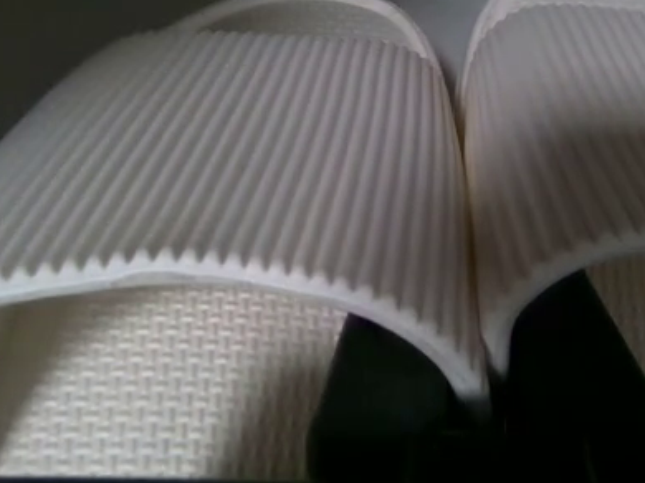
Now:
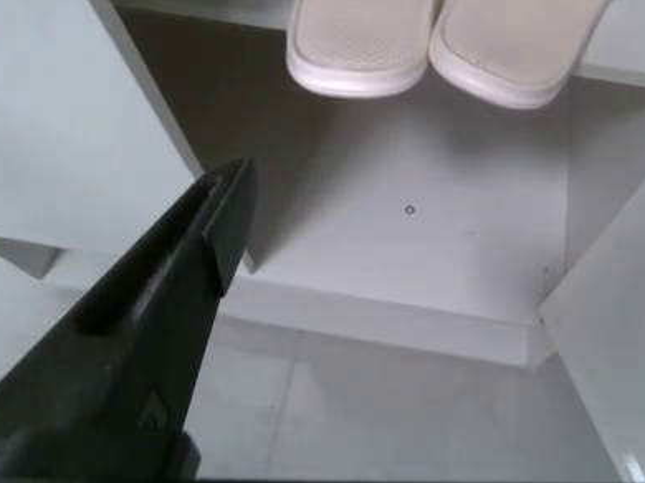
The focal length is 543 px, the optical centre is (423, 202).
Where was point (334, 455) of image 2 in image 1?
out of view
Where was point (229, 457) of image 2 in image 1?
out of view
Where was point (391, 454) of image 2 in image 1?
out of view
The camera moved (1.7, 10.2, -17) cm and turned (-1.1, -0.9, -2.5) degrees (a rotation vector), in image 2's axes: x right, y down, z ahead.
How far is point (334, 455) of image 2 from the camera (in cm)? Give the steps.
Same point in image 1: out of view, so can't triangulate
Depth ~ 47.2 cm
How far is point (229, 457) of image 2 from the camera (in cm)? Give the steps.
Same point in image 1: out of view, so can't triangulate
Depth ~ 47.8 cm
